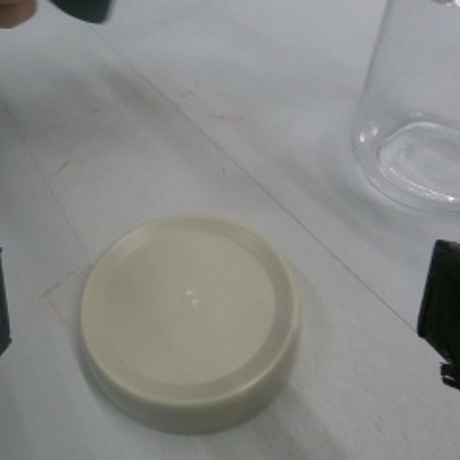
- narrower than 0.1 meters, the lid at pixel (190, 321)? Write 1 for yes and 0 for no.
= 1
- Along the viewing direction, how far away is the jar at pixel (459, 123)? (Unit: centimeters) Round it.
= 22
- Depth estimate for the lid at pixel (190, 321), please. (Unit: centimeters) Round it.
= 15
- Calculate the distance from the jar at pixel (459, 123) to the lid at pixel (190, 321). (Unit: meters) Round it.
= 0.18
